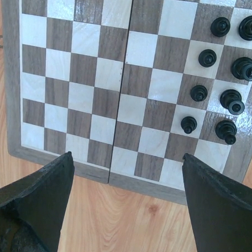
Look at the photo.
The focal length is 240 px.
Question: Which is closer to the gripper's fingertips, the black ranks at (231, 100) or the board at (75, 89)?
Answer: black ranks

